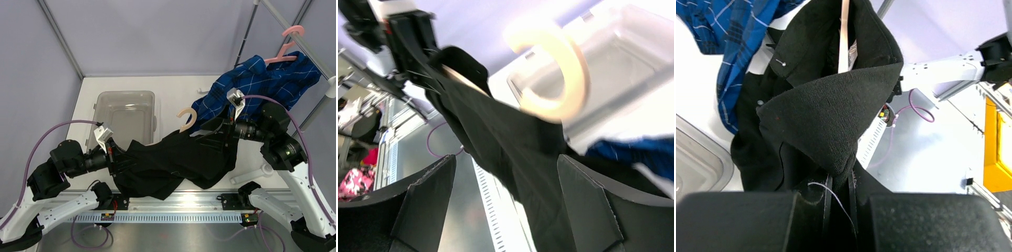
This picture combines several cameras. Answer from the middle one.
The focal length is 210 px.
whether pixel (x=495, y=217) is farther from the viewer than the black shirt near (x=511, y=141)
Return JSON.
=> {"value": true}
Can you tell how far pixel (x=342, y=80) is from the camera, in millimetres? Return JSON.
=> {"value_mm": 696}
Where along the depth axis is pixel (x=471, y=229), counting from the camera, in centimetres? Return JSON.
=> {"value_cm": 54.8}
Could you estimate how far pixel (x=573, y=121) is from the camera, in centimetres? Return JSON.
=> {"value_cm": 57.0}
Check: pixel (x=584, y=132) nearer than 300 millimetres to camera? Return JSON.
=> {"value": false}
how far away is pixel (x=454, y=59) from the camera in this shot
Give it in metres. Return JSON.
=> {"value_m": 0.285}
